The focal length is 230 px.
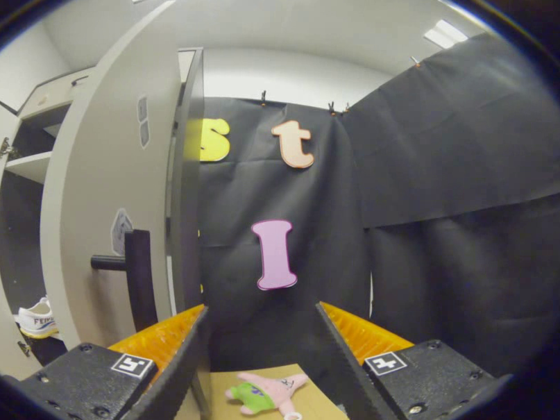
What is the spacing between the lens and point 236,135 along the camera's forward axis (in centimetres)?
102.9

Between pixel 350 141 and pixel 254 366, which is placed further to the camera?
pixel 350 141

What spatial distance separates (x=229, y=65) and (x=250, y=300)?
5.306 ft

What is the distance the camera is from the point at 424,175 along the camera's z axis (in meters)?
0.738

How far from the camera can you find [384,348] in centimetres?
8.0

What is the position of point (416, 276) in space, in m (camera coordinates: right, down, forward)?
(0.582, 0.300, 0.766)

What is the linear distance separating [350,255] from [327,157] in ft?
1.807

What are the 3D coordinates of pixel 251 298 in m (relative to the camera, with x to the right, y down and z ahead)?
(-0.115, 0.430, 0.877)

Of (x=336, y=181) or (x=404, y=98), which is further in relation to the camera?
(x=336, y=181)

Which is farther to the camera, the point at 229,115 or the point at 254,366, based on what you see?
the point at 229,115

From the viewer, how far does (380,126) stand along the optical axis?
0.912 metres

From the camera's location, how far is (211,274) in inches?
34.19

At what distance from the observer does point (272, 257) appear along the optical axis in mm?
932

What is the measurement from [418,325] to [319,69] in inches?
73.19

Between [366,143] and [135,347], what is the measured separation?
3.803 feet

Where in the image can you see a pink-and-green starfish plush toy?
(268, 393)

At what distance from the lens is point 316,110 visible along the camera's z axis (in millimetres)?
1163

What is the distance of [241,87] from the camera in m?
1.132
